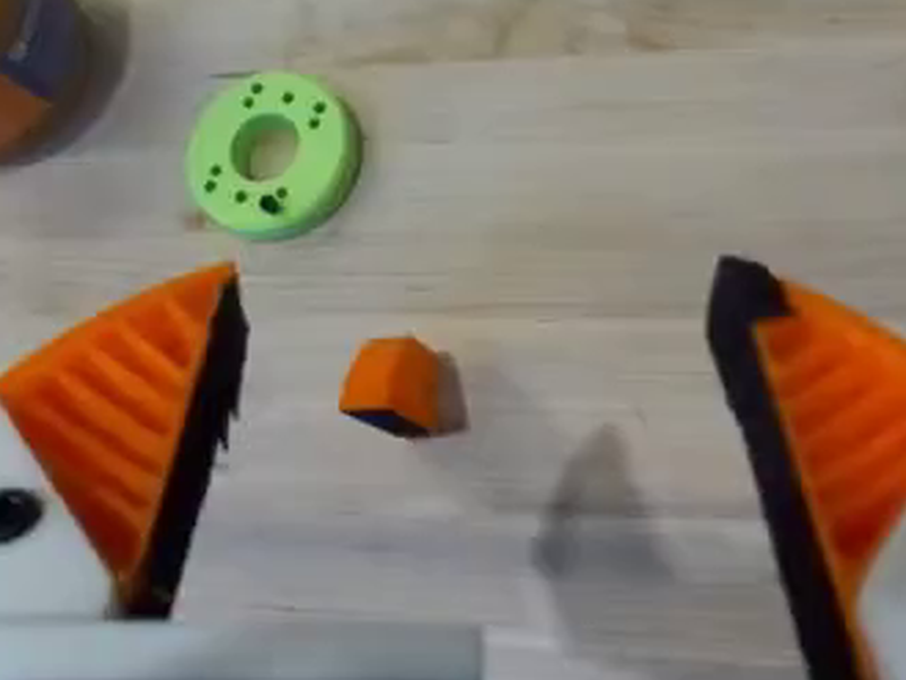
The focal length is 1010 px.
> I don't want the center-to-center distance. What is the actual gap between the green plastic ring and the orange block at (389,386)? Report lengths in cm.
9.1cm
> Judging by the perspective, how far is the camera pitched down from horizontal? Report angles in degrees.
72 deg
